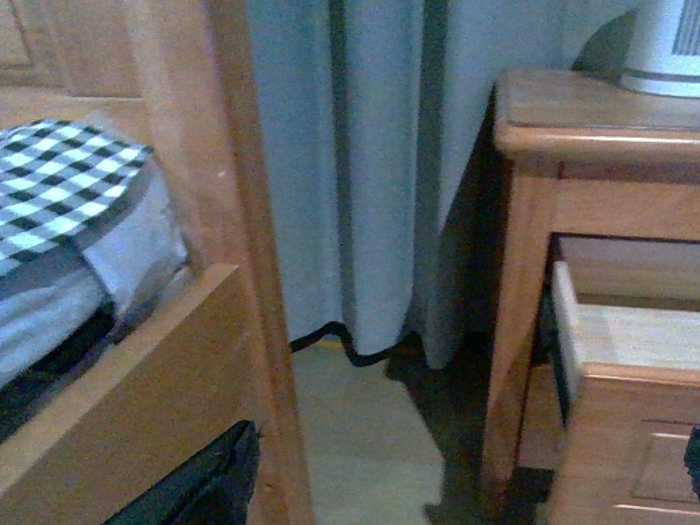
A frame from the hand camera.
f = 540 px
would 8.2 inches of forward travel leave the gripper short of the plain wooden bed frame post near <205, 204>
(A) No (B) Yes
B

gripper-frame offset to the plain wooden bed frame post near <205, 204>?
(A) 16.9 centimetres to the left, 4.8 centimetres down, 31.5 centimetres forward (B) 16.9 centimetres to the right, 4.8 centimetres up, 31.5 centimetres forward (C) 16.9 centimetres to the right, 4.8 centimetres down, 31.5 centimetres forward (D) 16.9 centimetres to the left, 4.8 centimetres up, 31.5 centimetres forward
A

